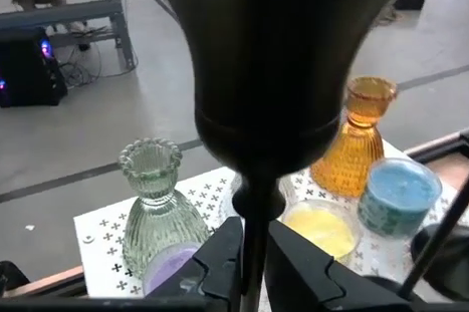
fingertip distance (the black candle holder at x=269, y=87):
6.0 cm
